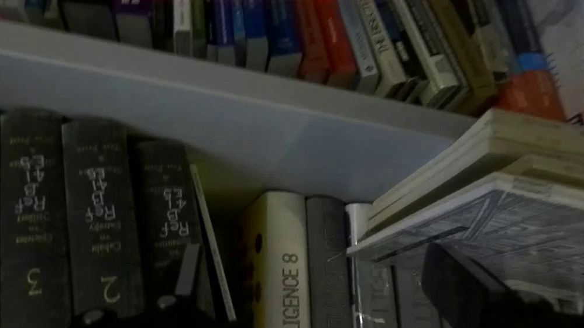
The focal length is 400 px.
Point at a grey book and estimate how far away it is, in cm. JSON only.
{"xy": [327, 326], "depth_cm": 34.5}
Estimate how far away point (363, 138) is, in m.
0.28
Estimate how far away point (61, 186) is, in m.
0.28
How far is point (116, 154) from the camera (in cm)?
28.8
